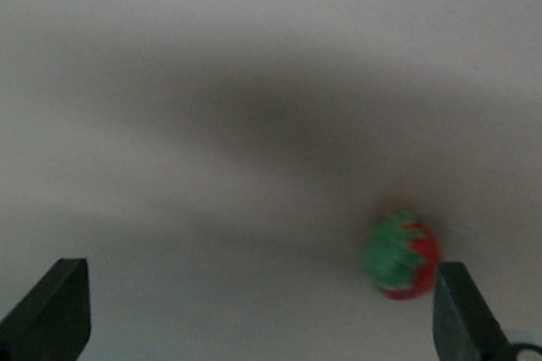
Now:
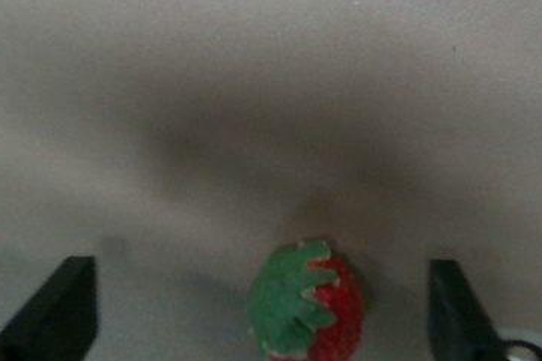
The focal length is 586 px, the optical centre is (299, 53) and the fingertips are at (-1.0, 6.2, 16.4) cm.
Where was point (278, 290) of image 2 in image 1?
[383, 245]
